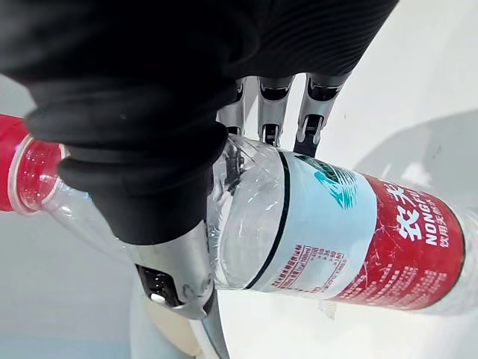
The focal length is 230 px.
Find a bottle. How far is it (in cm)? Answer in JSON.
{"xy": [302, 226], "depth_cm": 8.4}
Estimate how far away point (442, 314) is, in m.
0.121
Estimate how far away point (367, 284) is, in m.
0.102
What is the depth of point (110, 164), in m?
0.052
